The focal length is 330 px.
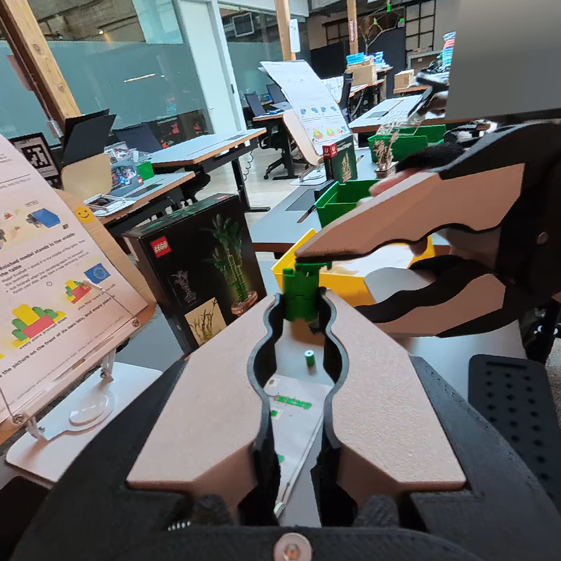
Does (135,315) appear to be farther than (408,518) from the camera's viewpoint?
Yes

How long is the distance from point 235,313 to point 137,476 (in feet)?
1.92

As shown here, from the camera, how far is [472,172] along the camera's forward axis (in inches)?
5.30

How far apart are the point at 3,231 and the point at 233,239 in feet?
1.01

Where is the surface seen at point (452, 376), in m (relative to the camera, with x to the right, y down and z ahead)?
(0.269, 0.151, 0.483)

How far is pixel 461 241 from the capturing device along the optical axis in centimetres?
18.3

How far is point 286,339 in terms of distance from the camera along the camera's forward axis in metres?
0.65

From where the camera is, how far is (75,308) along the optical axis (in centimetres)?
49.4

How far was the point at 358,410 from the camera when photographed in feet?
0.24

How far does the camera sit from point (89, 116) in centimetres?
169.6

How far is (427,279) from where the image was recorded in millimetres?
178

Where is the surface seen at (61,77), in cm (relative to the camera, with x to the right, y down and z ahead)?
(-163.2, -148.9, 285.4)

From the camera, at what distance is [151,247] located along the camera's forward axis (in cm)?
51.2

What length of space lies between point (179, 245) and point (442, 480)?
527mm

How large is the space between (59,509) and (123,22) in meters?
6.33

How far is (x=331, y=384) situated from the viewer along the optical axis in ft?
1.70

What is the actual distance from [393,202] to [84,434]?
1.985ft

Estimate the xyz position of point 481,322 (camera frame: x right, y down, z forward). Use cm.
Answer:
(10.6, 2.3, 16.5)

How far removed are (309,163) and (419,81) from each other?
3.692 feet
